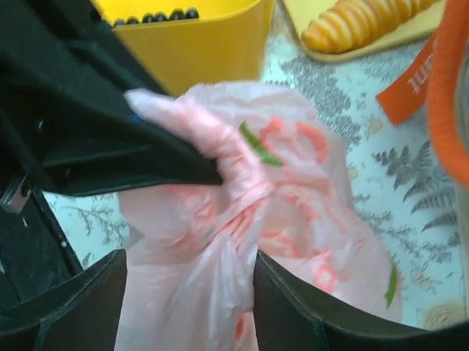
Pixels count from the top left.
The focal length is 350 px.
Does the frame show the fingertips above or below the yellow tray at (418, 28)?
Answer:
below
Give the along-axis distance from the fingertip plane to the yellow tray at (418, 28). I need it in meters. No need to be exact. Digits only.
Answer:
0.30
